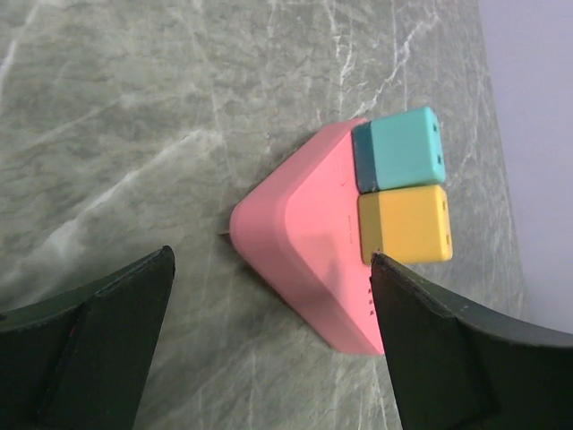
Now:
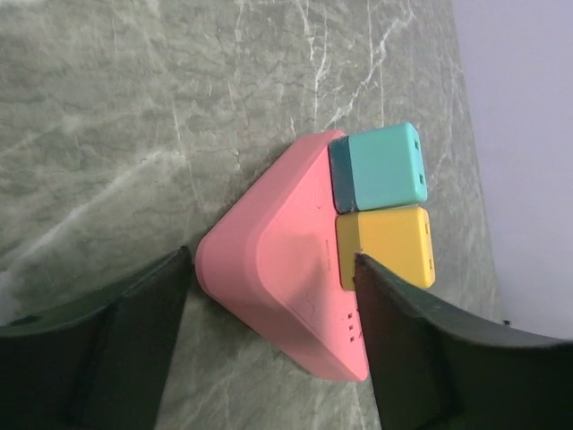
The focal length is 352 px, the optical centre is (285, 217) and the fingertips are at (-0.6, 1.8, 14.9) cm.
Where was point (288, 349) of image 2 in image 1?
[312, 319]
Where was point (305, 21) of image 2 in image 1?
[332, 20]
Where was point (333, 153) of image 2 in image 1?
[356, 137]
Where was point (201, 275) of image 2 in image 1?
[234, 238]
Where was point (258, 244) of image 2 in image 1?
[285, 211]
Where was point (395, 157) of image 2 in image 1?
[414, 139]
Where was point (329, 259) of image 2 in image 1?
[351, 233]
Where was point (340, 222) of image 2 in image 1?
[362, 201]
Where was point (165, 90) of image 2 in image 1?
[205, 77]
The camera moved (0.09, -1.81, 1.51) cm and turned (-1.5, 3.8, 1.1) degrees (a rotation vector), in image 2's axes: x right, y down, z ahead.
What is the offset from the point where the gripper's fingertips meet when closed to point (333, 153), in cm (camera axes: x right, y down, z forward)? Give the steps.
Match in image 1: (356, 137)
Lens distortion: small
Without the rotation = (356, 137) rotated by (1.5, -3.8, -1.1) degrees = (331, 127)
Parallax in y = 127 - 153 = -26 px
Pixels from centre = 127 - 217 = -90 px
Depth = (focal length × move down - pixels from centre × move ahead) / parallax = (352 × (-1.81) - (-90) × 1.51) / (-26) = (-637.12 - (-135.9)) / (-26) = -501.22 / (-26) = 19.3 cm
Right of the camera = (x - centre x) × depth / focal length = (333 - 285) × 19.3 / 352 = 2.6 cm
Down from the camera = (y - centre y) × depth / focal length = (153 - 217) × 19.3 / 352 = -3.5 cm
Offset = (right, down, depth) - fingertips = (2.6, -3.5, 19.3) - (-0.6, 1.8, 14.9) = (3.2, -5.3, 4.4) cm
Between the fingers? no
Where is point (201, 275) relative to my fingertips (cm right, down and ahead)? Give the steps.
Match in image 1: (234, 238)
Lens distortion: small
Without the rotation = (234, 238) rotated by (1.5, -3.8, -1.1) degrees = (210, 230)
Parallax in y = 230 - 275 = -45 px
Pixels from centre = 230 - 217 = 13 px
Depth = (focal length × move down - pixels from centre × move ahead) / parallax = (352 × (-1.81) - 13 × 1.51) / (-45) = (-637.12 - 19.63) / (-45) = -656.75 / (-45) = 14.6 cm
Right of the camera = (x - centre x) × depth / focal length = (201 - 285) × 14.6 / 352 = -3.5 cm
Down from the camera = (y - centre y) × depth / focal length = (275 - 217) × 14.6 / 352 = 2.4 cm
Offset = (right, down, depth) - fingertips = (-3.5, 2.4, 14.6) - (-0.6, 1.8, 14.9) = (-2.9, 0.6, -0.3) cm
Between the fingers? maybe
